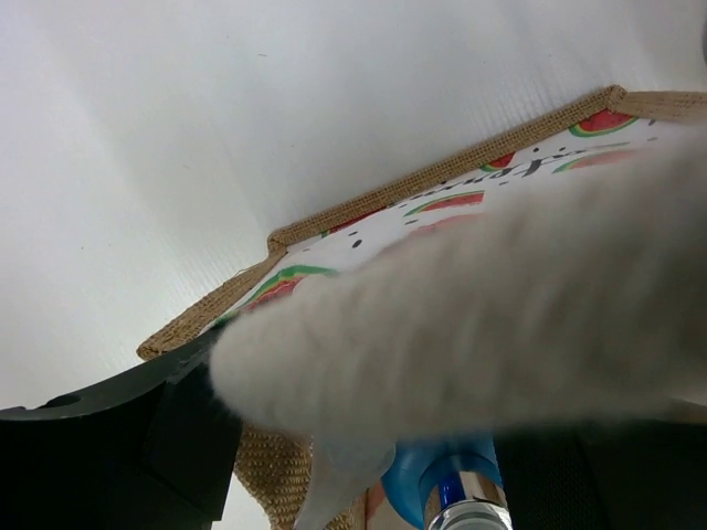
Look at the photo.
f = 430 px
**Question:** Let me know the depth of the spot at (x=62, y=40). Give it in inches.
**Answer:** 9.6 inches

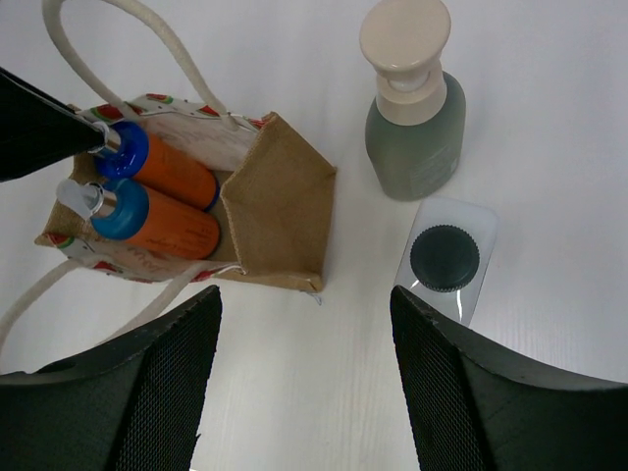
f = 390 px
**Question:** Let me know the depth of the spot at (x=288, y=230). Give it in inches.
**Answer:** 14.0 inches

